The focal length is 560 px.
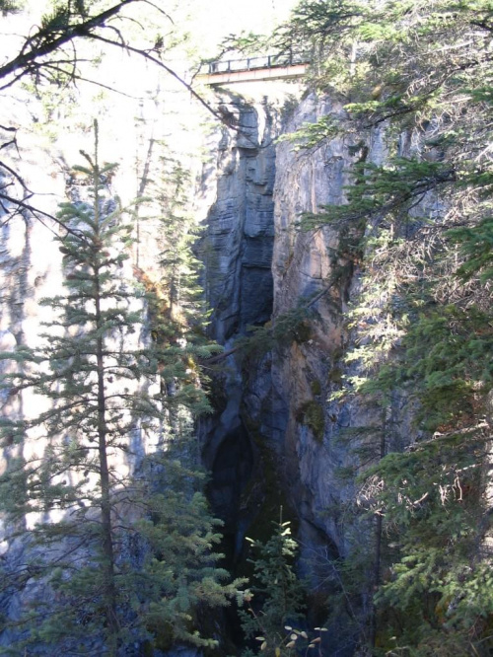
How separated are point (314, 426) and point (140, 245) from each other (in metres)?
6.72

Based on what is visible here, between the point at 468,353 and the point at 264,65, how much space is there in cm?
2161

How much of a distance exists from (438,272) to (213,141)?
655 inches

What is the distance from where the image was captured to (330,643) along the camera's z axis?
12.5 m

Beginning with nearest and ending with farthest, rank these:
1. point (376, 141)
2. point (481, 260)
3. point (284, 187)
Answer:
point (481, 260) → point (376, 141) → point (284, 187)

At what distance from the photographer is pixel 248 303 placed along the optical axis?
2383cm

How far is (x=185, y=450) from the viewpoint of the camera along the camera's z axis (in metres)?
13.5

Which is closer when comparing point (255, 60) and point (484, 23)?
point (484, 23)

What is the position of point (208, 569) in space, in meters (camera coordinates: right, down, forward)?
(-0.51, 3.24, 7.58)

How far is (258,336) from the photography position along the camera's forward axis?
14844mm

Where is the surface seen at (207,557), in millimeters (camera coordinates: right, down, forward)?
(-494, 2908, 7148)

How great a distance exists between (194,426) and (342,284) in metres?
5.64

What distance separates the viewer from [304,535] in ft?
53.5

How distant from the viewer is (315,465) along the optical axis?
1511 cm

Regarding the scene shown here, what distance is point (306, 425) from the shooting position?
51.7 ft

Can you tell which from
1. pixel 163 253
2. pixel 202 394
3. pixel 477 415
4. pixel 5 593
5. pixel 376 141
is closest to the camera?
pixel 477 415

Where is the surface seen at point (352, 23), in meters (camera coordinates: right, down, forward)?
(1.62, -4.67, 8.62)

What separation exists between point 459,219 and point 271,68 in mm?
18233

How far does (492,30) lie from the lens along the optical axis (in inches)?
213

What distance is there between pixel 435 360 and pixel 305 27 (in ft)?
17.5

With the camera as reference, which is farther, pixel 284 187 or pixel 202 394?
pixel 284 187

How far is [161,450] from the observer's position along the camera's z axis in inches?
510

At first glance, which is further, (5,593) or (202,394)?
(5,593)
